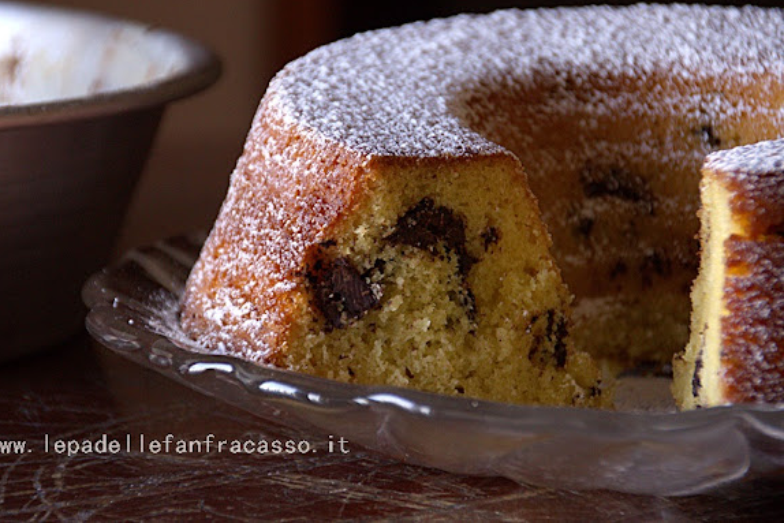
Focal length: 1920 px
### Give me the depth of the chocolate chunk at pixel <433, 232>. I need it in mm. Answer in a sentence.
The depth is 571 mm.

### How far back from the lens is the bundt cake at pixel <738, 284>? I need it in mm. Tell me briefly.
Close to 528 mm.

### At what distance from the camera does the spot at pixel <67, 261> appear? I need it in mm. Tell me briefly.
Maybe 657 mm.

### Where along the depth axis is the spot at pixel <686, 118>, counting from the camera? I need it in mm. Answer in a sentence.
It's about 665 mm away.

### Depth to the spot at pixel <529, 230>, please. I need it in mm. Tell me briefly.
584 mm, roughly.

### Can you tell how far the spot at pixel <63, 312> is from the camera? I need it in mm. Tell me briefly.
About 668 mm from the camera.

